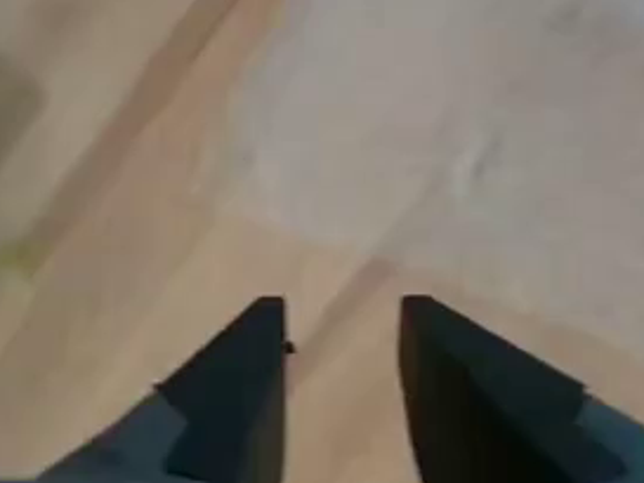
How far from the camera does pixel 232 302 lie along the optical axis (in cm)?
24.7

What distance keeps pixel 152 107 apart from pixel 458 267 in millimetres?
121

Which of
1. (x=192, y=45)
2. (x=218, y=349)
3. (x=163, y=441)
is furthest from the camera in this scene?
(x=192, y=45)

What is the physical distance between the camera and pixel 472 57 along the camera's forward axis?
240 mm

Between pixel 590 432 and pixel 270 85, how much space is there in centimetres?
20.4

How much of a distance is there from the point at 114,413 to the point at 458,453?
0.196 metres

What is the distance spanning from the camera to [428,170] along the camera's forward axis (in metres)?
0.237

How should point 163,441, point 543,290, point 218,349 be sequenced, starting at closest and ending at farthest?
point 163,441 → point 218,349 → point 543,290

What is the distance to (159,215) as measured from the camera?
0.259 meters

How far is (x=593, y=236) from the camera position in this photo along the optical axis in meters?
0.222

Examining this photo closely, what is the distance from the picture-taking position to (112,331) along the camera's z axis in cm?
25.6

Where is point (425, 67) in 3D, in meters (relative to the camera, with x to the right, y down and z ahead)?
(0.032, -0.056, 0.243)

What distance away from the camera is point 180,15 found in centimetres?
27.2

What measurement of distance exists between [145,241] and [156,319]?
1.08 inches

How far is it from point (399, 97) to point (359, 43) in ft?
0.078

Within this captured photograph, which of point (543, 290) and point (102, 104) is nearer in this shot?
point (543, 290)

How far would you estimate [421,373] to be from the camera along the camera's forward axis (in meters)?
0.082

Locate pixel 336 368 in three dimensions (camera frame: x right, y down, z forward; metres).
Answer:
(0.003, 0.038, 0.234)

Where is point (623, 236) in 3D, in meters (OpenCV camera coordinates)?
(0.083, -0.002, 0.220)

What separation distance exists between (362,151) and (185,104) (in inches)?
2.64

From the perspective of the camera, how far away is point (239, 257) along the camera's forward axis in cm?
24.8

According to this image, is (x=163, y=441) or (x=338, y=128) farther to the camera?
(x=338, y=128)
